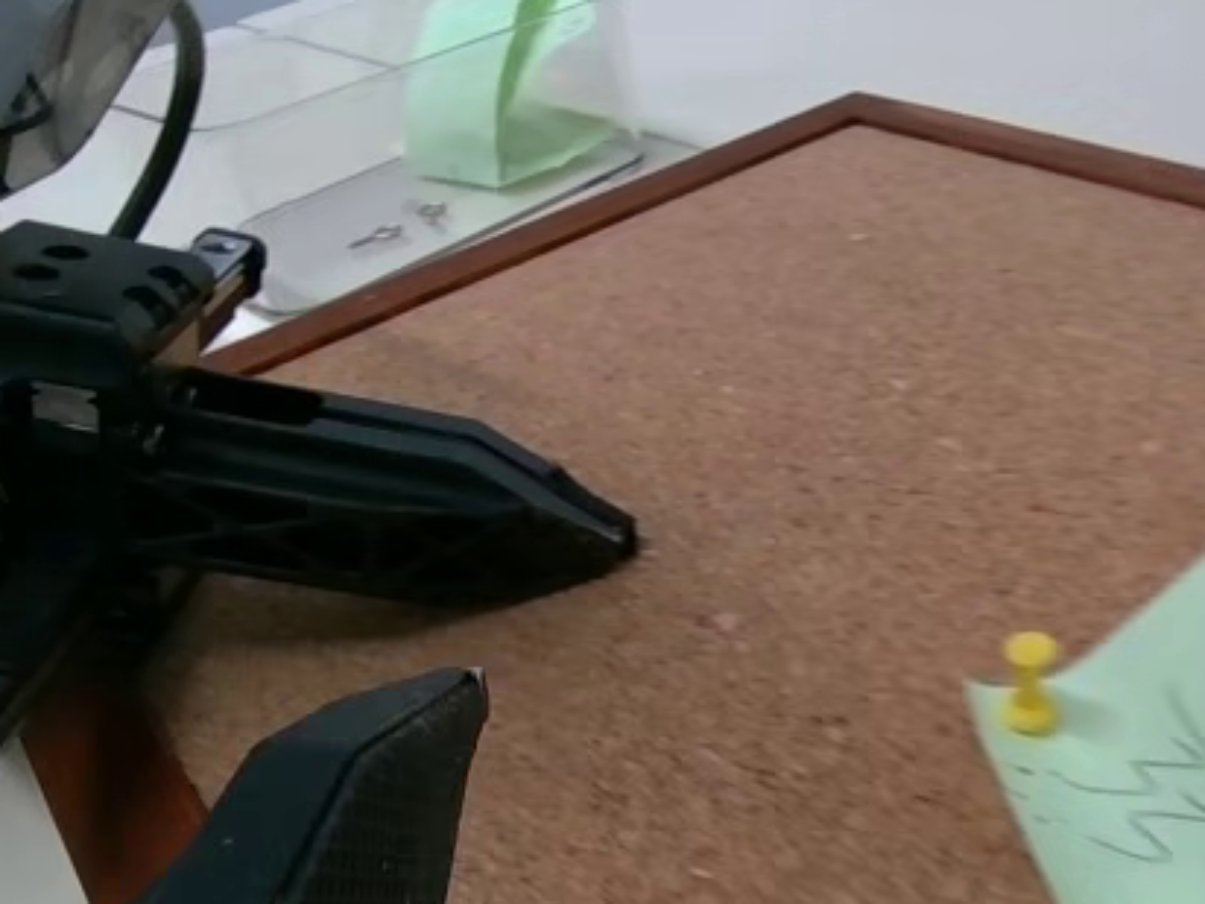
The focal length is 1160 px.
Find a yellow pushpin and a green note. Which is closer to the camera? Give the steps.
Yellow pushpin: at (1030, 653), depth ~ 15.2 cm
Green note: at (478, 127), depth ~ 38.1 cm
Depths: 15.2 < 38.1
Answer: yellow pushpin
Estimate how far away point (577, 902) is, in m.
0.145
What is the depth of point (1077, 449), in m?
0.209
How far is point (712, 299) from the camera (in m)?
0.276
